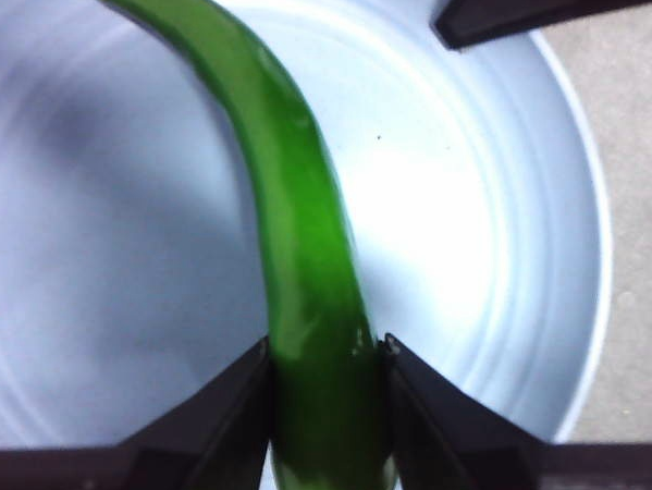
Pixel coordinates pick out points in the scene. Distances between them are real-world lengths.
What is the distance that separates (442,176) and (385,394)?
4.09 inches

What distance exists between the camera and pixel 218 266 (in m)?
0.190

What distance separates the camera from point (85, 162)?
0.605ft

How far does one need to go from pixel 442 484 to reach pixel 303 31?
0.542ft

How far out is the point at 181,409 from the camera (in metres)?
0.091

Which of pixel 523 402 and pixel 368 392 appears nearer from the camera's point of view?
pixel 368 392

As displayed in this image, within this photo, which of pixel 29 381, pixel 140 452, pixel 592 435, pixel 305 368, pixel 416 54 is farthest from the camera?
pixel 592 435

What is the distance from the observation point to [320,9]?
0.188 m

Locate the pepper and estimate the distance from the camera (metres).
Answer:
[310,272], 0.119 metres

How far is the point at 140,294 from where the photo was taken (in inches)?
7.31

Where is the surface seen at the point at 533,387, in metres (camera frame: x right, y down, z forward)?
(0.087, 0.060, 0.207)

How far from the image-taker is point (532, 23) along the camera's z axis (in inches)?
6.57

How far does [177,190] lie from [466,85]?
0.121 meters

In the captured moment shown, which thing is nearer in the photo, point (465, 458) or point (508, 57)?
point (465, 458)

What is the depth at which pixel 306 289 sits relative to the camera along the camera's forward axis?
118 mm

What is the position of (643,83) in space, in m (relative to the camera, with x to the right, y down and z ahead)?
(0.173, -0.088, 0.270)

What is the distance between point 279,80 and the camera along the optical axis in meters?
0.137

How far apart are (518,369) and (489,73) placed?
12.2 centimetres
